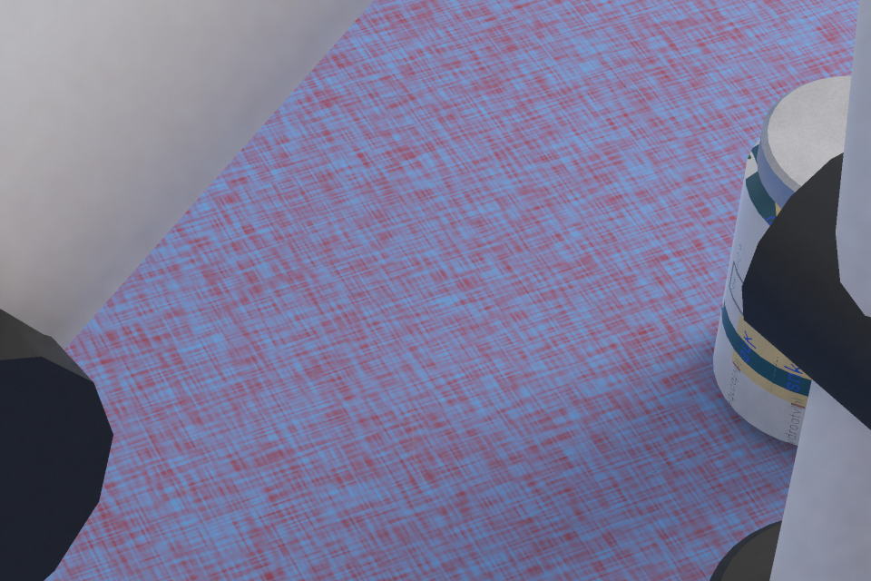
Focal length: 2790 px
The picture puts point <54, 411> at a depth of 19.1 inches.
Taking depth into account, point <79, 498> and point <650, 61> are 26.9 inches apart.
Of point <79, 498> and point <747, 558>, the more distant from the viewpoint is point <747, 558>.
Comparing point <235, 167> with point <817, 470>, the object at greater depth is point <235, 167>.
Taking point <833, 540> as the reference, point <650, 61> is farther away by 12.1 inches.
